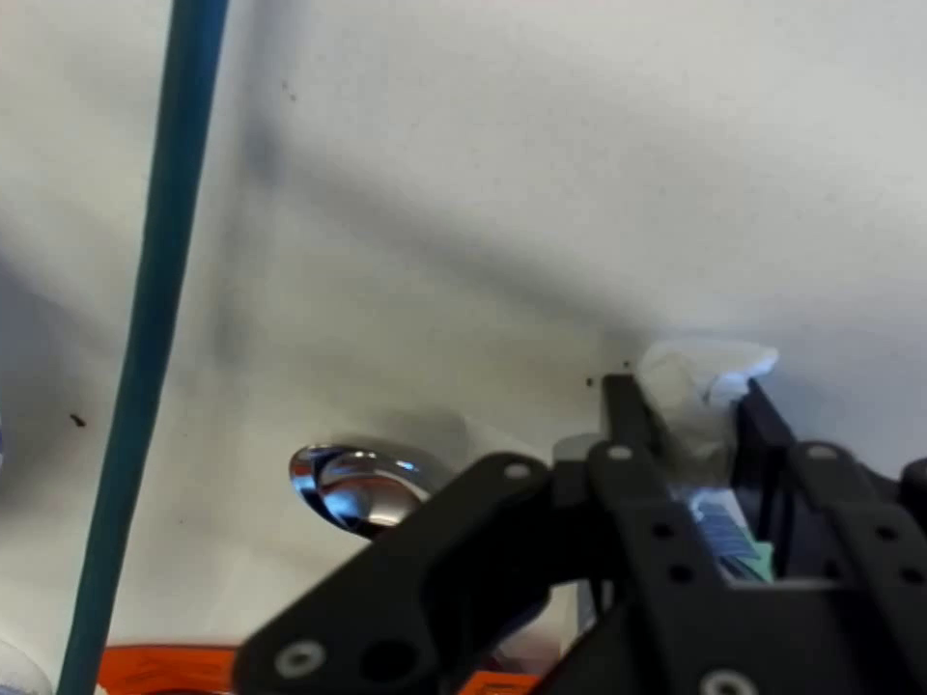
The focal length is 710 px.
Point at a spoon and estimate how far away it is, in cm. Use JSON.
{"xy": [358, 487], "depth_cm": 18.3}
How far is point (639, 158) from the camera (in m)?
0.151
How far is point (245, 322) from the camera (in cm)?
17.7
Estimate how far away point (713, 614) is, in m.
0.080
